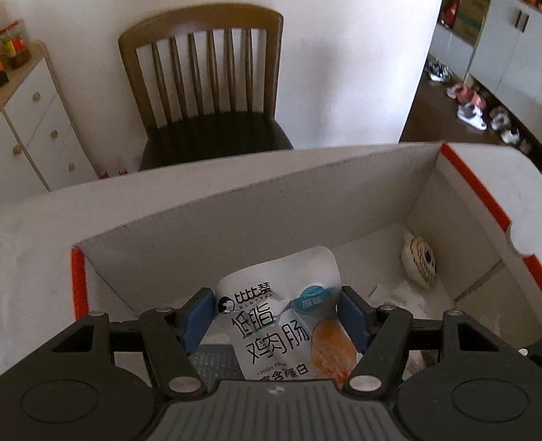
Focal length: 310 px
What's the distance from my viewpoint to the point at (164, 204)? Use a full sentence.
The distance from the camera to the point at (164, 204) is 30.5 centimeters.
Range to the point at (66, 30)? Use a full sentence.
The distance from the camera to the point at (66, 30) is 60.6 centimeters.
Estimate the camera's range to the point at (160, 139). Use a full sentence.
From the viewpoint of this photo, the point at (160, 139) is 87.2 centimeters away.
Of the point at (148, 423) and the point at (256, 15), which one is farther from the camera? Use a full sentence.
Between the point at (256, 15) and the point at (148, 423), the one lying at greater depth is the point at (256, 15).
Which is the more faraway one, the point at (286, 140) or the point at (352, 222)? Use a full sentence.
From the camera's viewpoint, the farther of the point at (286, 140) and the point at (352, 222) is the point at (286, 140).
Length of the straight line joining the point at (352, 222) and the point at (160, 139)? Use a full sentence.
The point at (352, 222) and the point at (160, 139) sit about 77.9 centimeters from each other.
